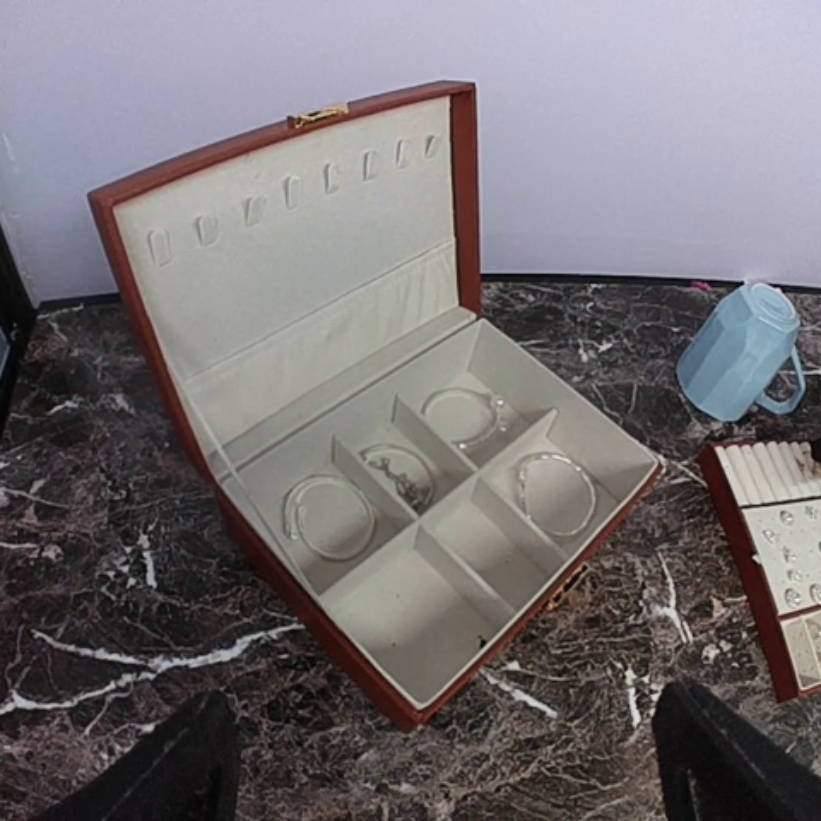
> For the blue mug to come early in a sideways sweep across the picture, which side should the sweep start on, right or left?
right
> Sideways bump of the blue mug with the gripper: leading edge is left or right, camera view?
right
